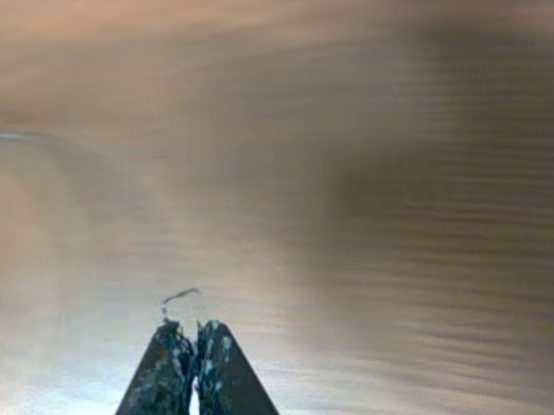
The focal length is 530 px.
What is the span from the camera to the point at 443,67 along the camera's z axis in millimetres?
234

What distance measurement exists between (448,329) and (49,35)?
0.215 metres

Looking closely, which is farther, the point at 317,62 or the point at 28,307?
the point at 317,62

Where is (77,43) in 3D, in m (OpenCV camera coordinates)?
(-0.094, -0.078, 0.237)

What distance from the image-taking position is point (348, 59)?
23.5cm

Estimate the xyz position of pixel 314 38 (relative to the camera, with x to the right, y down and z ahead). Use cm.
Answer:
(1.6, -7.5, 23.7)

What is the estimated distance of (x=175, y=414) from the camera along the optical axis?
0.069 metres

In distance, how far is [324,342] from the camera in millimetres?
214

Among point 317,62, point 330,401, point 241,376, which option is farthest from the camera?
point 317,62

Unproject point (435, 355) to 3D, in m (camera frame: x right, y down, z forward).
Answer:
(0.057, 0.055, 0.215)

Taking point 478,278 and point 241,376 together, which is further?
point 478,278

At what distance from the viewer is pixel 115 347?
21.2 cm

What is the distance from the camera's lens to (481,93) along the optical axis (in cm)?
23.3

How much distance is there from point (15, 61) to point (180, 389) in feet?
0.714

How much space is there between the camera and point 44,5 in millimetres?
240

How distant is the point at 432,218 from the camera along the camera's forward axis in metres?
0.224

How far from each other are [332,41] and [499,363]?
14.3cm

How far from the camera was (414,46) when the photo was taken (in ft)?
0.775

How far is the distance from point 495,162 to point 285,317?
0.103 m

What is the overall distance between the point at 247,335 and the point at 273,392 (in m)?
0.023

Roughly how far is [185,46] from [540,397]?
196mm

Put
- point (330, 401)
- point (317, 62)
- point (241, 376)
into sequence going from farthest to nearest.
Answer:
point (317, 62) > point (330, 401) > point (241, 376)

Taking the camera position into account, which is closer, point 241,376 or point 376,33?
point 241,376
